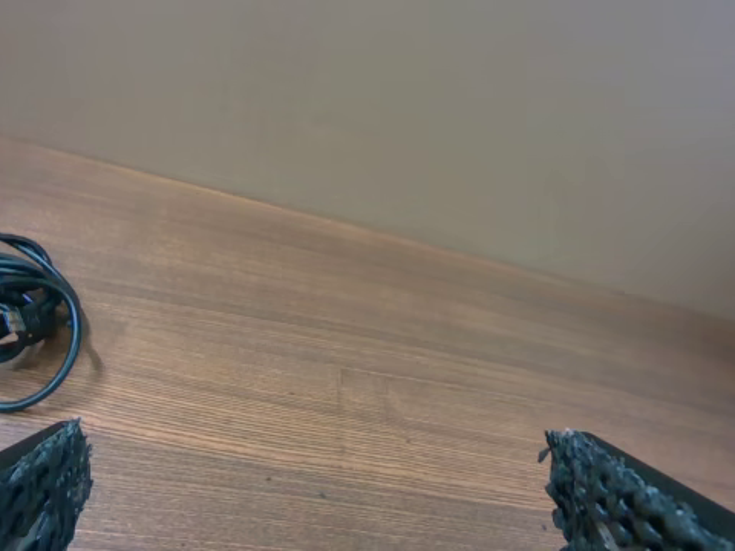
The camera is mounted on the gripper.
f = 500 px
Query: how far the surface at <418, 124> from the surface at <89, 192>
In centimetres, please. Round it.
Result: Straight line: 37 centimetres.
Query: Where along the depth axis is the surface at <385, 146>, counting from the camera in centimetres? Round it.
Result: 60 centimetres.
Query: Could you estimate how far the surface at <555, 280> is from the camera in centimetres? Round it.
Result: It's 69 centimetres away.
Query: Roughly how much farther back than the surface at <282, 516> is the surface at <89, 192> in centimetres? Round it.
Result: Roughly 23 centimetres farther from the camera.
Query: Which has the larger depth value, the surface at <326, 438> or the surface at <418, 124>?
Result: the surface at <418, 124>
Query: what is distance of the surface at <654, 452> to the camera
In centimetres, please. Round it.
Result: The camera is 43 centimetres from the surface at <654, 452>.
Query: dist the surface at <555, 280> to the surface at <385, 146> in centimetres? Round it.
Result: About 30 centimetres apart.
